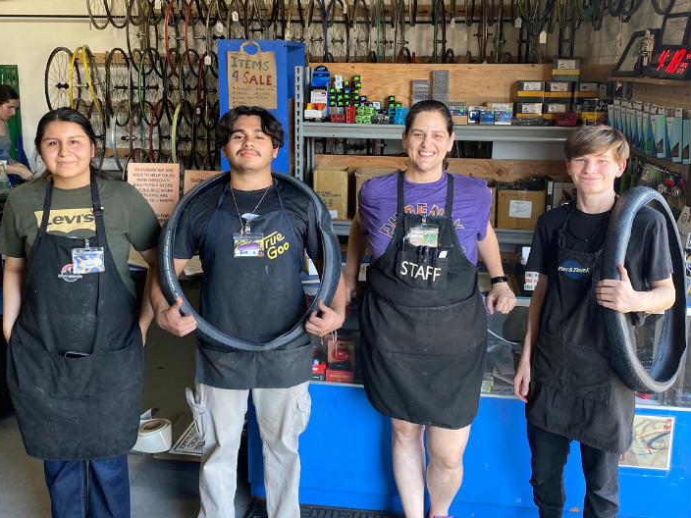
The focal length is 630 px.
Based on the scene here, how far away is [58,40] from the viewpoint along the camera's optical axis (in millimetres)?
7161

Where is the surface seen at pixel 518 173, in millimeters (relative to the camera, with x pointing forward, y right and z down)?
(4643, 1268, -628)

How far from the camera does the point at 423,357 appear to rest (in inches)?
83.2

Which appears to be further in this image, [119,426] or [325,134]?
[325,134]

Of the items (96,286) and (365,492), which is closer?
(96,286)

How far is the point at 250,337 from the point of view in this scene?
210 cm

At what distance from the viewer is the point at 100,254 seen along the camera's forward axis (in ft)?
6.58

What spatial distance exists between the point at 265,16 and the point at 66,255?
5.20 m

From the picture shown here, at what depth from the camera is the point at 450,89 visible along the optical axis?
4.64 m

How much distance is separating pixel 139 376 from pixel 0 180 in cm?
363

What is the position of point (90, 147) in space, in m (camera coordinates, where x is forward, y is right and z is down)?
(2.07, -0.83, -0.36)

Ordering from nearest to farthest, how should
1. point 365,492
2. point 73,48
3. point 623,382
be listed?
point 623,382 < point 365,492 < point 73,48

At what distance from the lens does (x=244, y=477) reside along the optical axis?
116 inches

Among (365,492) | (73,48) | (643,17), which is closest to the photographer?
(365,492)

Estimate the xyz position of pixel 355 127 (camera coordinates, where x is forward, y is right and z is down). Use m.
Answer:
(4.43, 0.07, -0.92)

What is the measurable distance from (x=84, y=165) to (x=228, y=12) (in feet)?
15.4

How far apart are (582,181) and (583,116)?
8.49ft

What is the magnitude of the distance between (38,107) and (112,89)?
110 cm

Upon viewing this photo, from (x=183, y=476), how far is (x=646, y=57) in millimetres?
3229

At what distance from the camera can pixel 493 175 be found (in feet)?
15.4

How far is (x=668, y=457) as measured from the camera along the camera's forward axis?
93.0 inches

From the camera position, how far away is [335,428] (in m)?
2.56

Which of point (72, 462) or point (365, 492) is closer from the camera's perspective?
point (72, 462)
